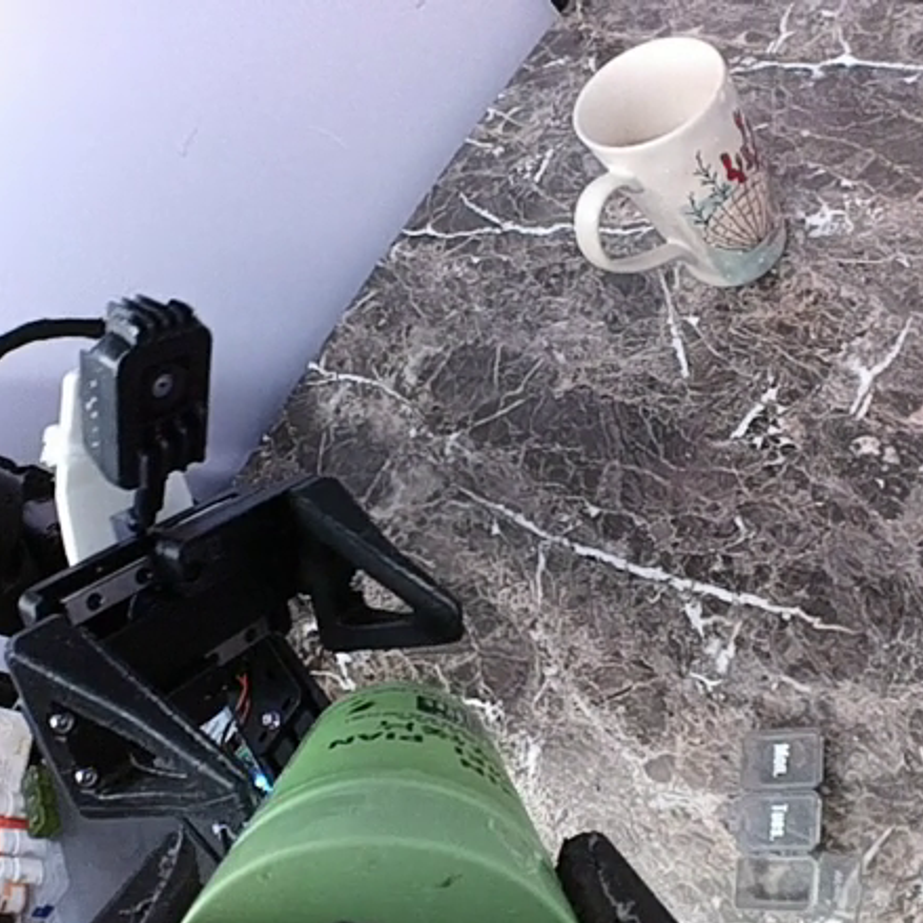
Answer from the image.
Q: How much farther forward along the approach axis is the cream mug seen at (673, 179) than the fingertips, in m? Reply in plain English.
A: The fingertips would draw even with the cream mug seen at (673, 179) after a forward move of 0.307 meters.
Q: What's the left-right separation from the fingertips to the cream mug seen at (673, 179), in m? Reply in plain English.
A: I need to move sideways to line up with the cream mug seen at (673, 179), and the move is 0.152 meters to the right.
